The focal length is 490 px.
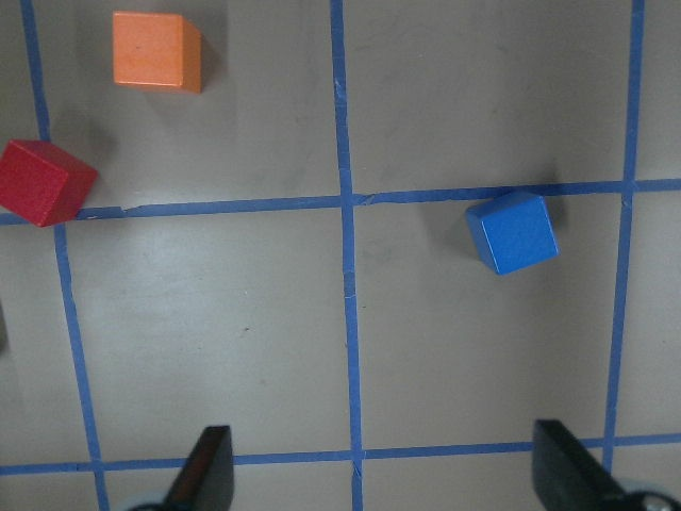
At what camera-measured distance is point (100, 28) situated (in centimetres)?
38.2

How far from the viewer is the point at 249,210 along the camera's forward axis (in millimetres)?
412

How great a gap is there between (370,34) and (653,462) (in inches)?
18.31

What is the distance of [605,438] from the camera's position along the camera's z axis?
1.508ft

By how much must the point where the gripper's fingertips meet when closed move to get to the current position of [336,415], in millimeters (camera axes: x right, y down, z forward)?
(-17, 87, 291)

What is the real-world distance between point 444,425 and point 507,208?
21.3cm

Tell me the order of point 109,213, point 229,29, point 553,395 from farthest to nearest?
point 553,395
point 109,213
point 229,29

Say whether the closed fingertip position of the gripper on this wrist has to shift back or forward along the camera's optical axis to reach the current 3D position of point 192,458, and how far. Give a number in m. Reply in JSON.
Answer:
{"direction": "back", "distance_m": 0.035}

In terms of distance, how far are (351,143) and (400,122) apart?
1.67 inches

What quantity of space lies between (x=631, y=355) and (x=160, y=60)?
0.46 meters

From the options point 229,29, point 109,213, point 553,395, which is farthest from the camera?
point 553,395

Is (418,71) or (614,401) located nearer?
(418,71)

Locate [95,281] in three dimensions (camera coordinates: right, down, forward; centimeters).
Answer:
(-21.2, 2.1, 42.4)

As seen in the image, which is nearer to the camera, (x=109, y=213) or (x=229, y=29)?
(x=229, y=29)

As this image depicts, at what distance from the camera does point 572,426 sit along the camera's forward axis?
1.501ft

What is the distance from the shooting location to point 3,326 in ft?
1.42

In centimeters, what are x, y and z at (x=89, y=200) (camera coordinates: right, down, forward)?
(-20.9, -4.7, 41.0)

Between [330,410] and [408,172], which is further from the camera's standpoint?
[330,410]

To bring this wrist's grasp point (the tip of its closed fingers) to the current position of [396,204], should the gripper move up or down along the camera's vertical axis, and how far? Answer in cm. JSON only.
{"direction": "up", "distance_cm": 10.1}

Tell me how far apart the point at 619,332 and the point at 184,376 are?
1.278ft

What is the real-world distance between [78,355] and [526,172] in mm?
417

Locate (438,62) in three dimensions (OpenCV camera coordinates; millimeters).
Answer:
(76, -153, 388)

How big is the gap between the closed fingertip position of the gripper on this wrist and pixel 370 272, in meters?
0.27

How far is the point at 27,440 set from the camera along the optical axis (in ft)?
1.48

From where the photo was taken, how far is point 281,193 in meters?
0.41

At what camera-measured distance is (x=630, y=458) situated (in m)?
0.46

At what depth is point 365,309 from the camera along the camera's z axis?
0.43 meters
